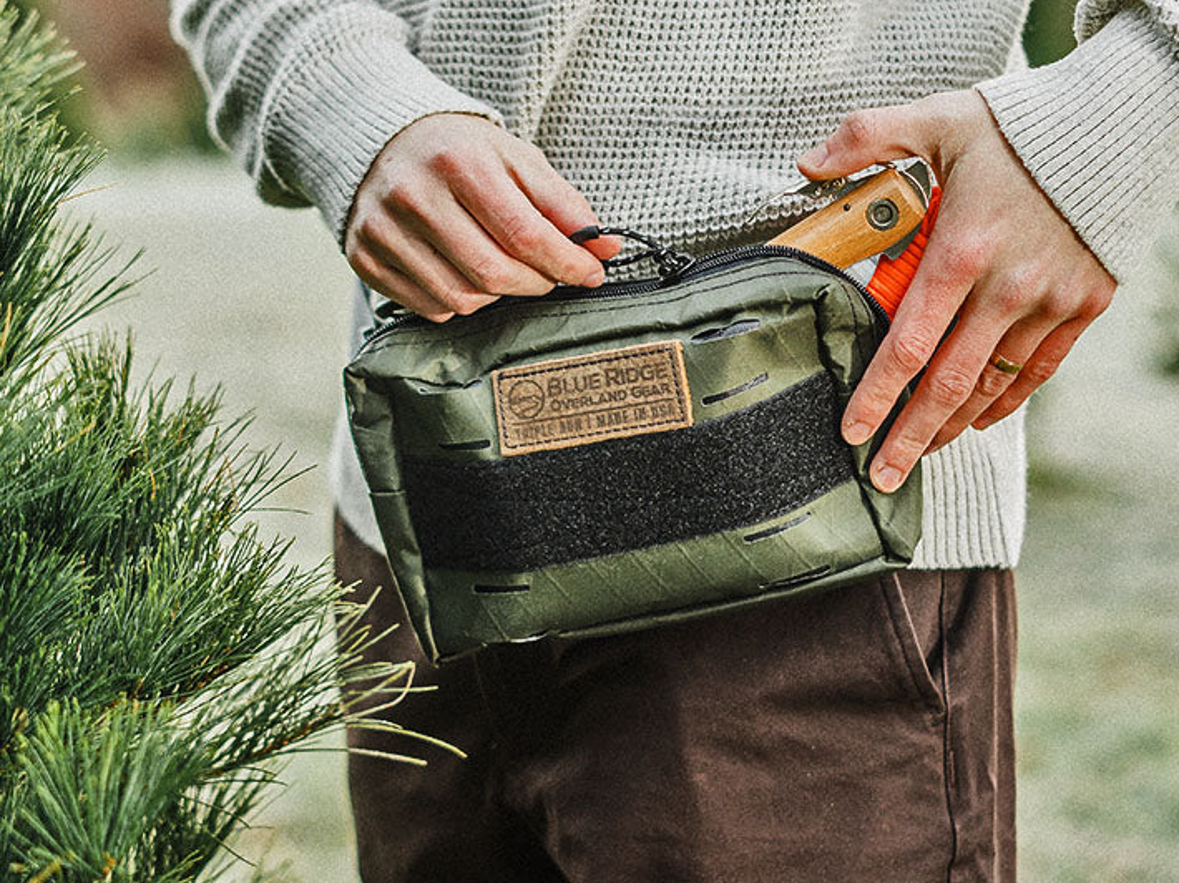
The z-distance from the camera to the black velcro panel is 91.4 cm.
The distance from the camera to the black zipper pull cord comes out to 93.0 cm.
The camera is separated from pixel 784,120 by 98.3 cm.
The picture puts the fanny pack at a depth of 91.0 cm.
Seen from the camera, the orange handled tool lies at a depth of 92.5 cm.
